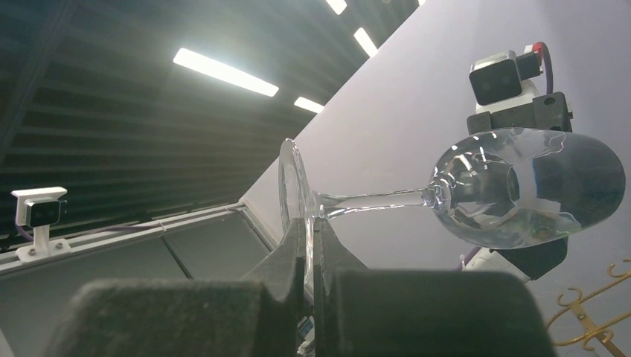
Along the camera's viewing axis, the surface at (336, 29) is 109.9 inches out.
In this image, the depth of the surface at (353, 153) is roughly 37.1 inches.
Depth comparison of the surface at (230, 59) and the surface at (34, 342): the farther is the surface at (230, 59).
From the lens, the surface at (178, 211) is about 137.3 inches away.
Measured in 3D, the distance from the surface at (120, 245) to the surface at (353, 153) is 24.6 inches.
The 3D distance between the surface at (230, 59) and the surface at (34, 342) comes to 84.3 inches.
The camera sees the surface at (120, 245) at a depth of 26.3 inches.
